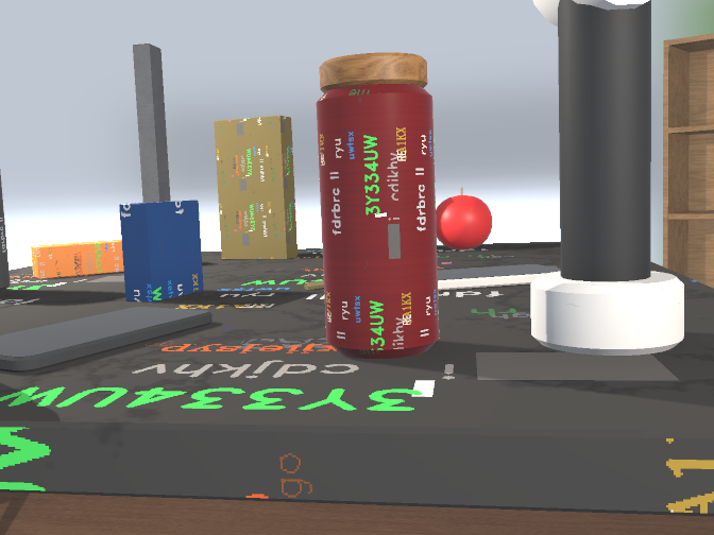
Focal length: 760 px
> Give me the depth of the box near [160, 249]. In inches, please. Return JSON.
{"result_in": 24.9}
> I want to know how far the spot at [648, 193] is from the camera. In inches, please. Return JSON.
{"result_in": 15.5}
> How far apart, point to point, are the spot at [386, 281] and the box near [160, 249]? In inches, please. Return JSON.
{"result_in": 12.2}
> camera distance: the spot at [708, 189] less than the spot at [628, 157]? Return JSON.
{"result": false}
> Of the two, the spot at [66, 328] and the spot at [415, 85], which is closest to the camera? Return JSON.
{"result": "spot at [415, 85]"}
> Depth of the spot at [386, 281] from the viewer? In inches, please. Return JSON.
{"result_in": 15.0}
